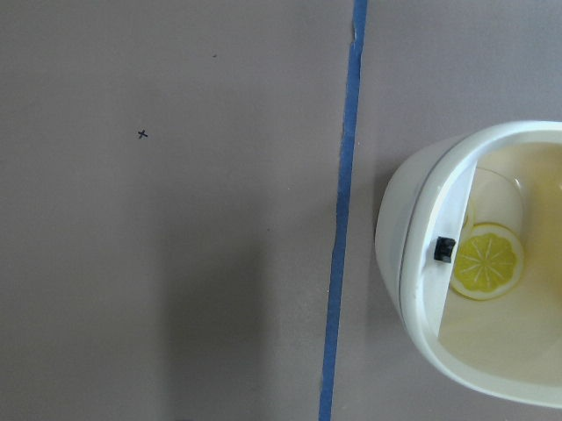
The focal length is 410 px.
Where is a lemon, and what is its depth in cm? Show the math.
Location: (488, 262)
Endpoints: (480, 299), (498, 225)
Size in the image = sqrt((498 - 480)^2 + (299 - 225)^2) = 76 px
True size ≈ 6.0 cm
Distance = focal length * true size / size in the image = 410 * 6.0 / 76 = 32.4 cm
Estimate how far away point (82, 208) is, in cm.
34.4
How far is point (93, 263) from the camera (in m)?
0.349
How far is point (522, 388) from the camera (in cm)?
19.5
